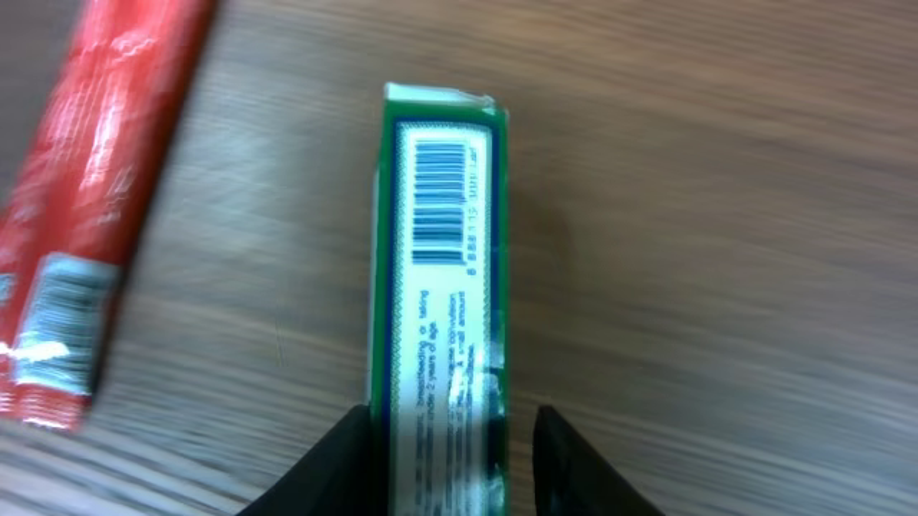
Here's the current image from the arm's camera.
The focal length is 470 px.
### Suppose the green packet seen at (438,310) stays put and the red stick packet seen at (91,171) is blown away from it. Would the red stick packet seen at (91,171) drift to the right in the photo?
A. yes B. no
B

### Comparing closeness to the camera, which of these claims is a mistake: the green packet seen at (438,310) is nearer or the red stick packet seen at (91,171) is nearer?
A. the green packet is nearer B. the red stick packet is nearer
B

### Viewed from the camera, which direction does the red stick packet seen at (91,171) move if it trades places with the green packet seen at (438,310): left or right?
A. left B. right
B

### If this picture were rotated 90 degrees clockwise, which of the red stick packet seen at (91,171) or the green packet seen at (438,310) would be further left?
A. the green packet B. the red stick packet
A

